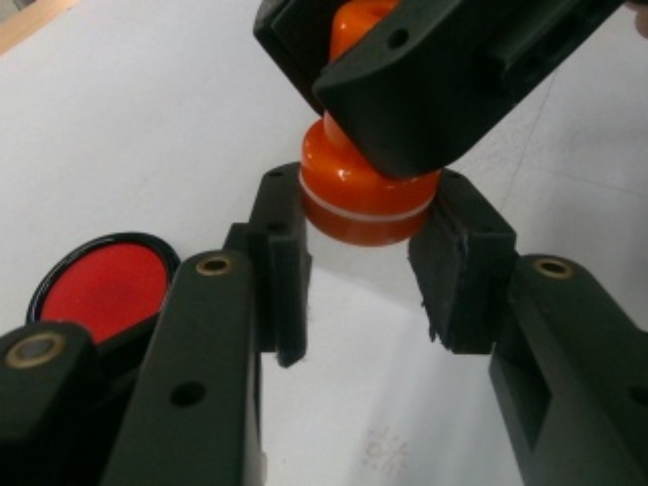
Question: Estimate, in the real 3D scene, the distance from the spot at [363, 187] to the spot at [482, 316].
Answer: 35 mm

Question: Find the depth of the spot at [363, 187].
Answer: 76 mm

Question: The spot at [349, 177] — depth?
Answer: 76 mm

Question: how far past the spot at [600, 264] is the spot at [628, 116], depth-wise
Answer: 44 mm

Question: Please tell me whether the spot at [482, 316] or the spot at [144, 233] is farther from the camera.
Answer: The spot at [144, 233]

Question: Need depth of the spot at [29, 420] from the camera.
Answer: 45 mm

